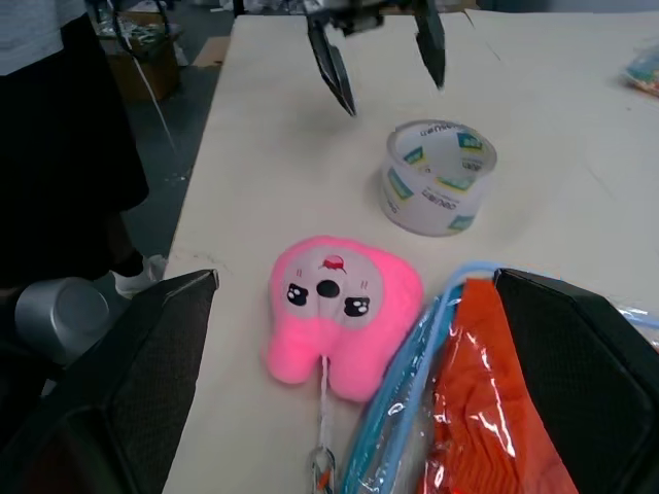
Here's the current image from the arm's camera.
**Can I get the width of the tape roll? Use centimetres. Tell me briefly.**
That'd be about 8.1 cm.

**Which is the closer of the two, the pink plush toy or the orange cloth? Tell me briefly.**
The orange cloth sits closer.

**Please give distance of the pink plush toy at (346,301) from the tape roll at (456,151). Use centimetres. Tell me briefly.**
Around 18.2 cm, point to point.

